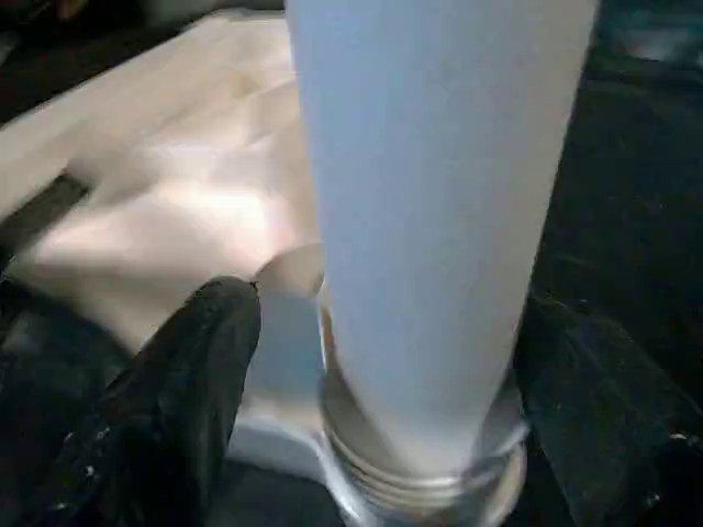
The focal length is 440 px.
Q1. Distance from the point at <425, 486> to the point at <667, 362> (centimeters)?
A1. distance from the point at <667, 362> to the point at <425, 486> is roughly 15.9cm

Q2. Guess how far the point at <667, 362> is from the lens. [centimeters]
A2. From where the picture was taken, the point at <667, 362> is about 18.8cm away.

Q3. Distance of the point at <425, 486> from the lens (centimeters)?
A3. From the lens, the point at <425, 486> is about 8.7cm away.

